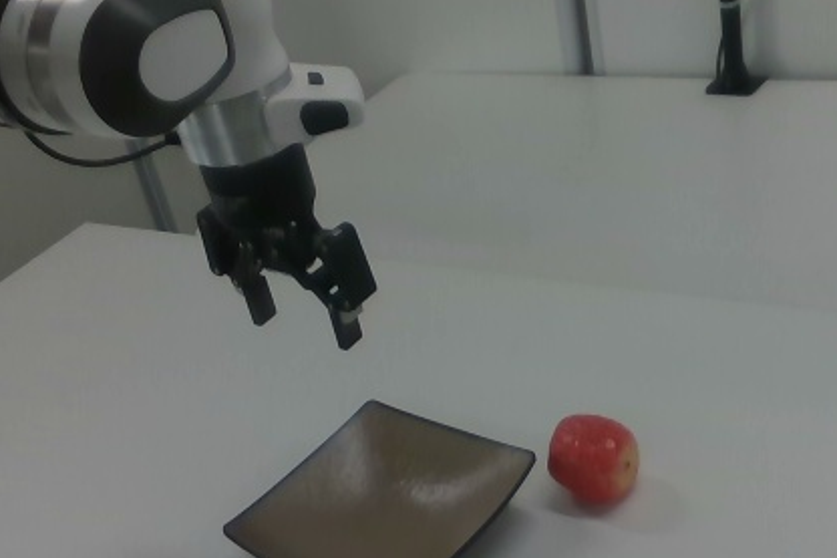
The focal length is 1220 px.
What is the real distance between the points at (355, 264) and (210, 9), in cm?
21.6
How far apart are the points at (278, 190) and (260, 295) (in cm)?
14.1
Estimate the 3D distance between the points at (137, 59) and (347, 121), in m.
0.172
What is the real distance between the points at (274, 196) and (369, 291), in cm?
9.9
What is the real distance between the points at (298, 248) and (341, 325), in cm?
6.9
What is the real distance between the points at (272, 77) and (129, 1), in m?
0.129
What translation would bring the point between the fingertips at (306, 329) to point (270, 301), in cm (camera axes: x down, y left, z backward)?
-2.3, 3.2, -2.2
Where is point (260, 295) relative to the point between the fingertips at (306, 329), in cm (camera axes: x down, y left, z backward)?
-2.7, 3.8, -1.1
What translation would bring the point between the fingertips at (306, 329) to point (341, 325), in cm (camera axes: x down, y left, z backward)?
-0.3, -3.2, 4.5
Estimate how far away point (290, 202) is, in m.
0.865
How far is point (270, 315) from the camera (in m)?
0.988
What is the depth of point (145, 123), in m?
0.733
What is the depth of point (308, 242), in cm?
88.1
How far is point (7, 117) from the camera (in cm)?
77.0
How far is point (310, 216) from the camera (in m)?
0.883
